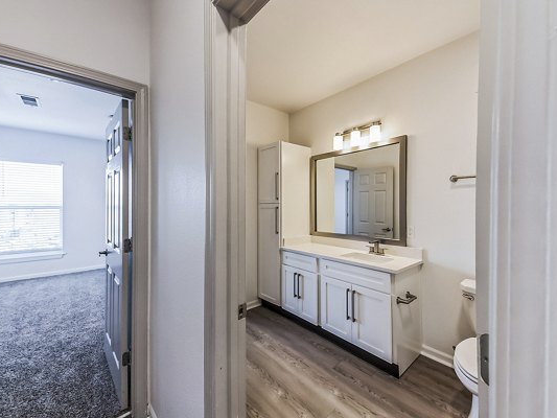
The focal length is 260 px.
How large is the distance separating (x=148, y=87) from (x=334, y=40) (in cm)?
144

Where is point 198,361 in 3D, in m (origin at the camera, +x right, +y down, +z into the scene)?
(-0.33, 0.62, 1.05)

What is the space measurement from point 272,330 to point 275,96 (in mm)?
2635

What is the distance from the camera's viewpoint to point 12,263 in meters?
4.32

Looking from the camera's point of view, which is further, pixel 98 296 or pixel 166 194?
pixel 98 296

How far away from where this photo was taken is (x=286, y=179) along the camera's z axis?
307 cm

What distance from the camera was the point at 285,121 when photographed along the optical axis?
11.8ft

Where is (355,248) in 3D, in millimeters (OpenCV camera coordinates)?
(853, 432, 2831)

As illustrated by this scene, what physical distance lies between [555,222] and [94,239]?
20.2ft

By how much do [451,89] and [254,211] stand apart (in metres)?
2.38

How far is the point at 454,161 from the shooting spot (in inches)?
81.2

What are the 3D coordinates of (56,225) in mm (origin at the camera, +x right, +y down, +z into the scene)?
(-4004, 294, 4703)

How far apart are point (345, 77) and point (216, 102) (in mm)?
2108

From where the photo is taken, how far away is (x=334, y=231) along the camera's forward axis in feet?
9.99

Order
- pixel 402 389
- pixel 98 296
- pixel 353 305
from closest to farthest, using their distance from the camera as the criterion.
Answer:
pixel 402 389 < pixel 353 305 < pixel 98 296

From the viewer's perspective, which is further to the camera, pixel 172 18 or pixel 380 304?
pixel 380 304

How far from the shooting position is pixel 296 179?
125 inches

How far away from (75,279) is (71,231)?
3.11ft

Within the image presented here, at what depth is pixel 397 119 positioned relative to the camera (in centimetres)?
243

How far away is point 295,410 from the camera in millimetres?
1659

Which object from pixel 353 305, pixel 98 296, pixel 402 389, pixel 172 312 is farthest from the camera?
pixel 98 296

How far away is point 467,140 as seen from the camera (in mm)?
1989
